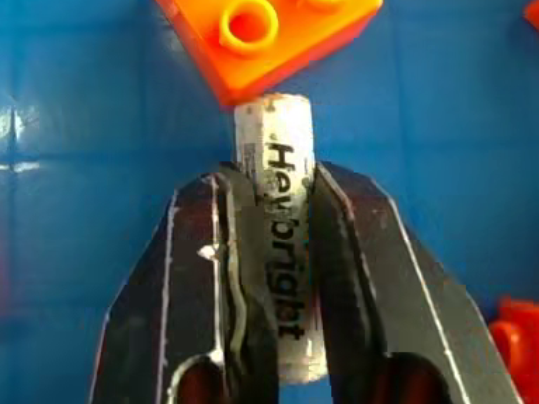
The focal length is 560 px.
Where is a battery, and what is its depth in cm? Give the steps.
Position in the image: (273, 126)
Edges: (271, 94), (290, 383)
Span in the image = √((290 − 271)² + (383 − 94)²) = 290 px
Actual span ≈ 4.5 cm
Distance from the camera = focal length × actual span ÷ span in the image = 560 × 4.5 ÷ 290 = 8.7 cm
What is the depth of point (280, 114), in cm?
9.0
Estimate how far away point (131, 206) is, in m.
0.105
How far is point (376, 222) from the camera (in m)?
0.074
